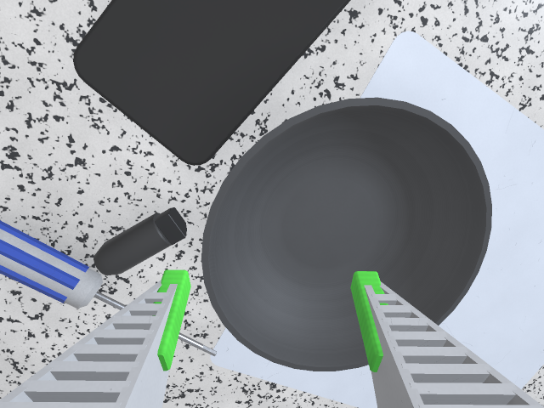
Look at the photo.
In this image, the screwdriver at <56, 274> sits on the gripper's left.
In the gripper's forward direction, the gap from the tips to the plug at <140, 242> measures 3.8 cm.
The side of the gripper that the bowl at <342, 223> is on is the right.
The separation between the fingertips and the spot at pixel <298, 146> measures 7.1 cm.
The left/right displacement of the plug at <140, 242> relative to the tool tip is 6.3 cm to the left.
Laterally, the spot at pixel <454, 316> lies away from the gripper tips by 12.9 cm to the right.
